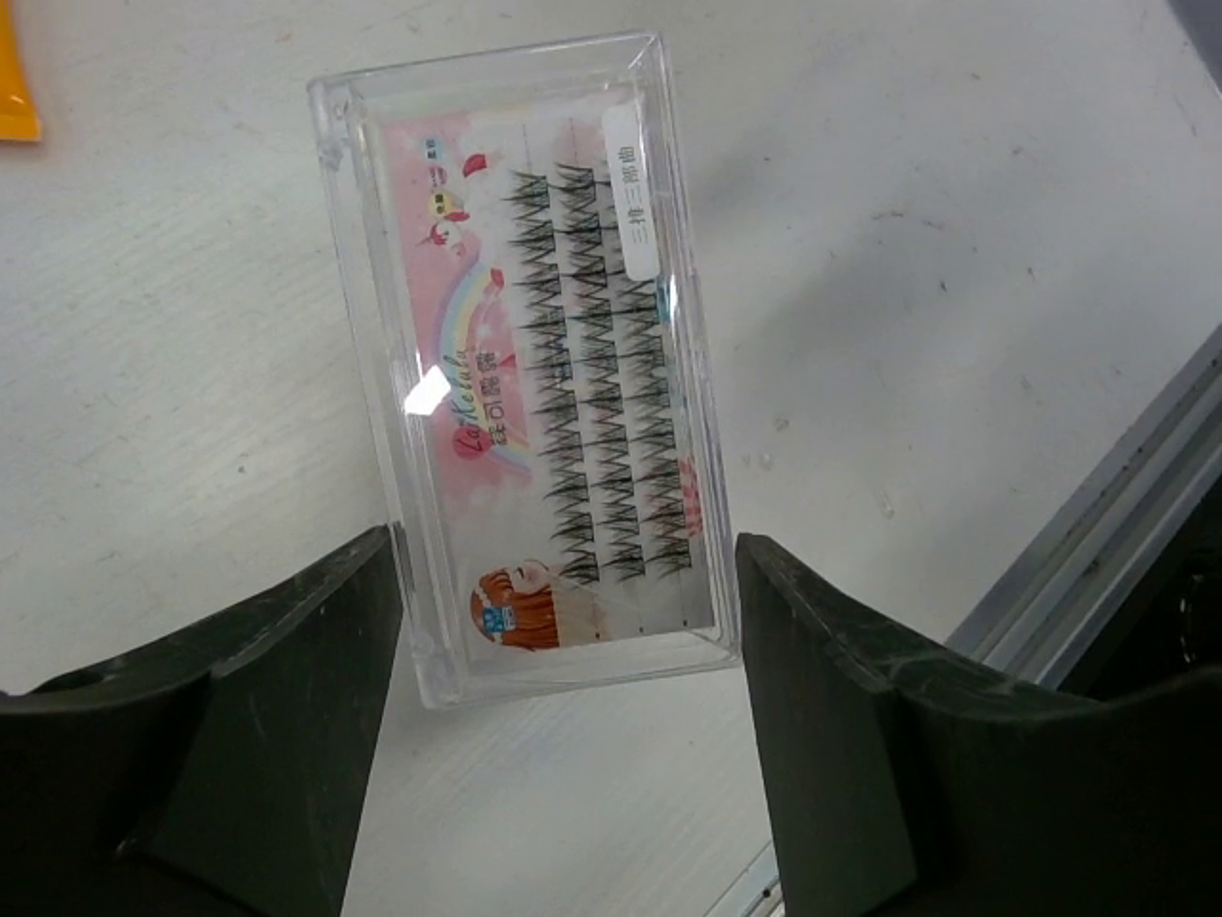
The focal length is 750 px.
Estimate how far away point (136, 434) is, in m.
0.200
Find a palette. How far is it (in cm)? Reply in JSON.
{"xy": [526, 363], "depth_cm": 14.4}
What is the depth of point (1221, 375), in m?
0.361
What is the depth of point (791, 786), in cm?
10.6
